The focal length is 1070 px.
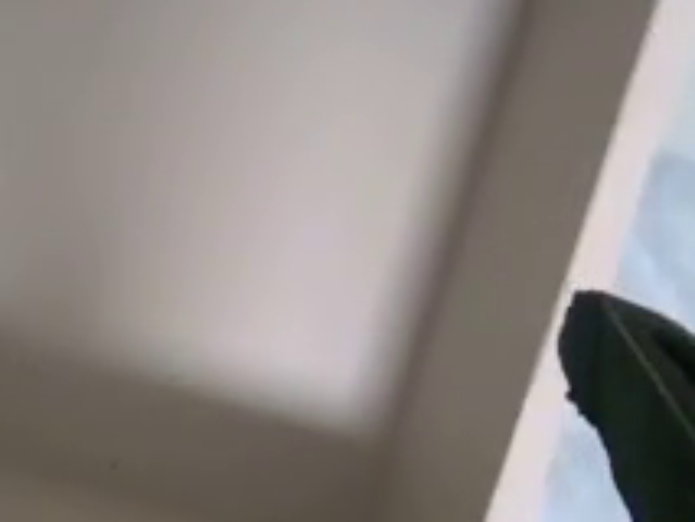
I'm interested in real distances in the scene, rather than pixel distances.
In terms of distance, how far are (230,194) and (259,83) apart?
56mm

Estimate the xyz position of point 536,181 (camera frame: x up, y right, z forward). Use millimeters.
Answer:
(33, 77, 493)

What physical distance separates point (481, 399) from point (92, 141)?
221 millimetres

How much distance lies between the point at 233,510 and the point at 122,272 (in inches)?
5.18

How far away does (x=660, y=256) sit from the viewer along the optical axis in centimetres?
96.3

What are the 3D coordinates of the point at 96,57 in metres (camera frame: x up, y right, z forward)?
(0.101, -0.123, 0.521)

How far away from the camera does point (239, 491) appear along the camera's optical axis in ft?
1.750

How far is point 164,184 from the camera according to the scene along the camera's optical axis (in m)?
0.530

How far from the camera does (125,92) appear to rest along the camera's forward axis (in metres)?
0.525

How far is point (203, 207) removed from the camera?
53.4 cm

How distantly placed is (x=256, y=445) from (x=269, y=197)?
0.407 feet

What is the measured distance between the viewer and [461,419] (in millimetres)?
479

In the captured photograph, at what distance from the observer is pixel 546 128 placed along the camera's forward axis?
0.503 meters

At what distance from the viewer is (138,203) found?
0.528 metres

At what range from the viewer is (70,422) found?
518 mm

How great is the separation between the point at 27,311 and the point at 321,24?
0.659ft

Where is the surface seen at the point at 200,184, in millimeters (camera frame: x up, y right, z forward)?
(38, -74, 534)

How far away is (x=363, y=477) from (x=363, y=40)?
215 mm
